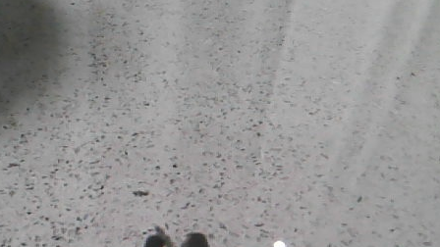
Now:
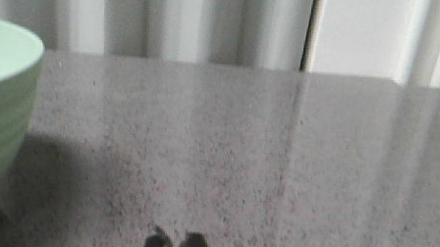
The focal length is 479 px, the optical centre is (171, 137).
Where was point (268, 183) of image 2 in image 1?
[266, 34]
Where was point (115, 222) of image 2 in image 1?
[98, 72]
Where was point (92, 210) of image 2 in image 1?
[73, 61]
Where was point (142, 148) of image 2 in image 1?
[128, 0]
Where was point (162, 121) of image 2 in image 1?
out of view
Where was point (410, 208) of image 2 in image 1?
[418, 55]
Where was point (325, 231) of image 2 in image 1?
[326, 79]
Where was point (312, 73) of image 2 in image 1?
out of view
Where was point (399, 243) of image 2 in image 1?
[405, 88]
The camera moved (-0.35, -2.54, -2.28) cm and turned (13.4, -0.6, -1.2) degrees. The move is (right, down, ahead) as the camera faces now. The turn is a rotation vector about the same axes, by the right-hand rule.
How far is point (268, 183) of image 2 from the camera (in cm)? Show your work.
Match in image 1: (266, 34)
Lens distortion: small
Corrected for the turn = (266, 34) rotated by (-13.4, 0.6, 1.2) degrees = (270, 149)
Shift in y = 149 - 183 = -34 px
Pixels from centre = 149 - 137 = 12 px
Depth = (focal length * move down - pixels from centre * move ahead) / shift = (479 * (-2.54) - 12 * (-2.28)) / (-34) = (-1216.66 - (-27.36)) / (-34) = -1189.3 / (-34) = 35.0 cm
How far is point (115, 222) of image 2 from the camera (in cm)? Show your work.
Match in image 1: (98, 72)
Lens distortion: small
Corrected for the turn = (98, 72) rotated by (-13.4, 0.6, 1.2) degrees = (104, 183)
Shift in y = 183 - 222 = -39 px
Pixels from centre = 183 - 137 = 46 px
Depth = (focal length * move down - pixels from centre * move ahead) / shift = (479 * (-2.54) - 46 * (-2.28)) / (-39) = (-1216.66 - (-104.88)) / (-39) = -1111.78 / (-39) = 28.5 cm
